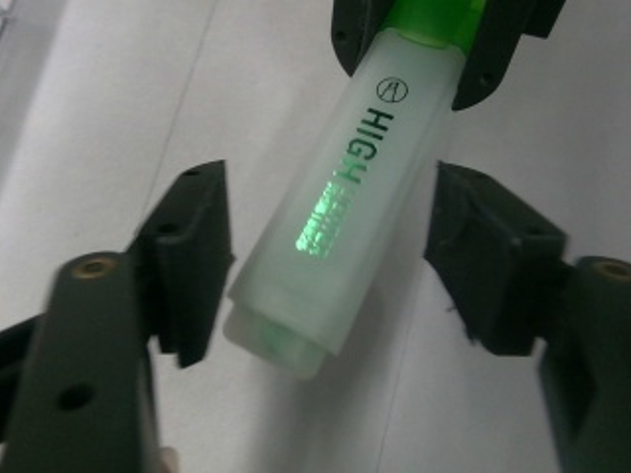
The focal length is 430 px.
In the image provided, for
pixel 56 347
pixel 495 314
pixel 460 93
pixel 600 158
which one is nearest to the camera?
pixel 56 347

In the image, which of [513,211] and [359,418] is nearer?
[513,211]

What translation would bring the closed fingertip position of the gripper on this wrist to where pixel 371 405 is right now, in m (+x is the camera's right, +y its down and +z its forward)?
(0.015, 0.053, 0.014)

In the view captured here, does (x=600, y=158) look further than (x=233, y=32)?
No

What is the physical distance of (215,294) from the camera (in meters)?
0.094

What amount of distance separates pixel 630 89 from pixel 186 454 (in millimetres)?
175

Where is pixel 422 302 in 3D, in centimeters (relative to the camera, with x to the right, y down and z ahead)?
(3.1, 1.9, 12.6)

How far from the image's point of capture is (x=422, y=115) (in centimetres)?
9.6

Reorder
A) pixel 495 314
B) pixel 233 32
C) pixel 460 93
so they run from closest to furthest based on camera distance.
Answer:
pixel 495 314, pixel 460 93, pixel 233 32

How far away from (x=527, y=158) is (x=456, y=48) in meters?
0.049

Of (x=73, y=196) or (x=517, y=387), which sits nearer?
(x=517, y=387)

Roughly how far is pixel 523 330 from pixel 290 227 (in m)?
0.048

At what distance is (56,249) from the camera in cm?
14.4

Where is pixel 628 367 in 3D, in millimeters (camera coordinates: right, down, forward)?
(41, 17, 57)

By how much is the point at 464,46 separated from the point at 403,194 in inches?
1.56

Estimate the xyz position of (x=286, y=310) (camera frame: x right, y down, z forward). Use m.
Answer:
(-0.006, 0.014, 0.084)

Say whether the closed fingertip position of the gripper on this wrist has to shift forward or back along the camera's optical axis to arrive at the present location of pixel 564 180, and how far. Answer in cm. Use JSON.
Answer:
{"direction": "forward", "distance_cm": 2.2}

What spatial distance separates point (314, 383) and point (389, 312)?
0.030 meters

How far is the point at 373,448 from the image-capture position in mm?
120

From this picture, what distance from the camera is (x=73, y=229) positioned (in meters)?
0.144

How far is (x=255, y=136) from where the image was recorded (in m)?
0.142

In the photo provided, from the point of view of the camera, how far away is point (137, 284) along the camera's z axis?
0.075 meters

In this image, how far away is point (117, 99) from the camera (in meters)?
0.151

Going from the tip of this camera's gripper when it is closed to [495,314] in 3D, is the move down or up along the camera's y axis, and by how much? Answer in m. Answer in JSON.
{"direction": "down", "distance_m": 0.019}

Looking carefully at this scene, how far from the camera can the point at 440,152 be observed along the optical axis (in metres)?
0.135

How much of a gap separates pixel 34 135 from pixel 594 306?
0.176 meters

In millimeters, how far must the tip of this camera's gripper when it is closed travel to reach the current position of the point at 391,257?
33
